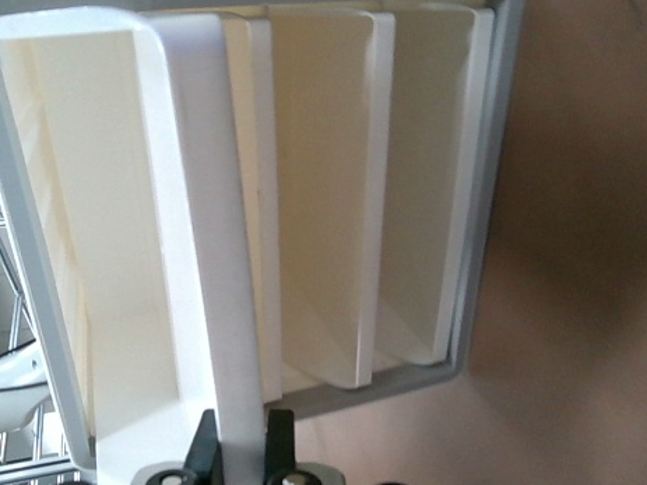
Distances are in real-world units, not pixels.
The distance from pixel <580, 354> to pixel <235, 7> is 26 cm.
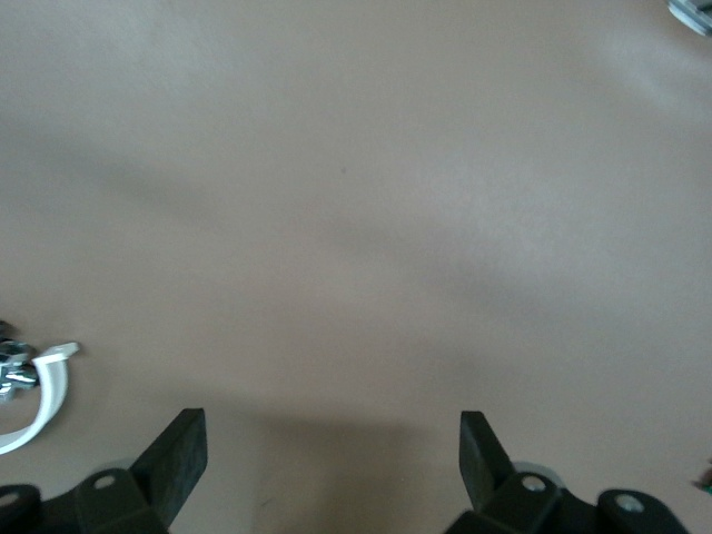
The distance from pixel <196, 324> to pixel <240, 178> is 15 cm.
